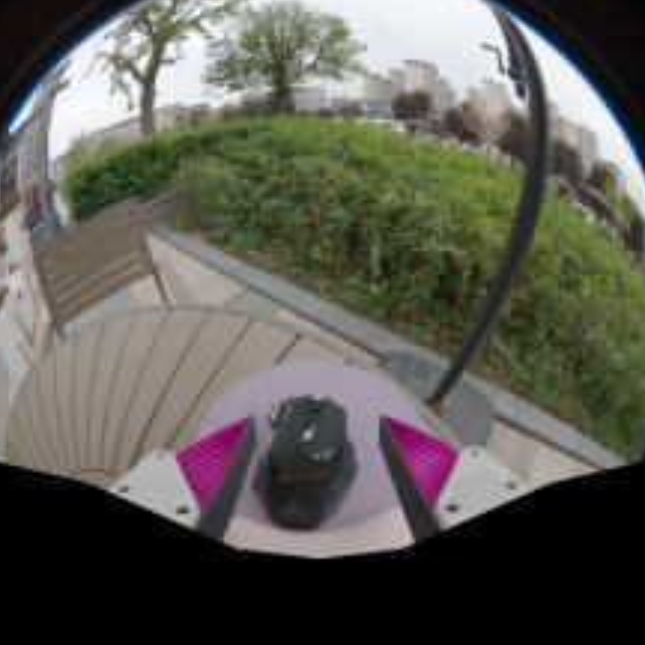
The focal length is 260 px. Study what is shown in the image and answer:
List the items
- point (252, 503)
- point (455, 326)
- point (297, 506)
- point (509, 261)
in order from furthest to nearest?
point (455, 326)
point (509, 261)
point (252, 503)
point (297, 506)

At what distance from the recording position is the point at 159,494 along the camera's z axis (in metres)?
0.065

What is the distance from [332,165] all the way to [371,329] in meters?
1.085

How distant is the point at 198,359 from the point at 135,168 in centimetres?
321.3

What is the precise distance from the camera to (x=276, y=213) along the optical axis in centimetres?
183.0

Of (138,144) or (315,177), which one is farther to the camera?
(138,144)

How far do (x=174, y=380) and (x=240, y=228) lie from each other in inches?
79.86

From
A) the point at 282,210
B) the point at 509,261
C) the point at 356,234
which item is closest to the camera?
the point at 509,261

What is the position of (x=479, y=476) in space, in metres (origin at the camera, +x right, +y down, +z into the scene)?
(0.063, 0.061, 0.076)

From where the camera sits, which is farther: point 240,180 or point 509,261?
point 240,180

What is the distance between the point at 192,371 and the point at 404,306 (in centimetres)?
122.9

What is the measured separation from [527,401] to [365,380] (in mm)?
1327

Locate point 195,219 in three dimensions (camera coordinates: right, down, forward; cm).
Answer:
(-124.6, -101.4, 221.1)

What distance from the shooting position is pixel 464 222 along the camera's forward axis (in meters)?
1.047

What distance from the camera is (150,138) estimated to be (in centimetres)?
194.8

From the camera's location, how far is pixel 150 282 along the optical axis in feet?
5.605

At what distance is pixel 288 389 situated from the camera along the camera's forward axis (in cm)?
27.4

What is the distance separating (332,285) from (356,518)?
1484 mm

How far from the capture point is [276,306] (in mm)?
1537

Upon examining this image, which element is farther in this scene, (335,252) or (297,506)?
(335,252)

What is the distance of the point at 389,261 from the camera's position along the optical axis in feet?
4.566

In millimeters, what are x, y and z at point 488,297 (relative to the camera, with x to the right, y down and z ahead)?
(381, -58, 512)

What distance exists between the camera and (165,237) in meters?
2.207
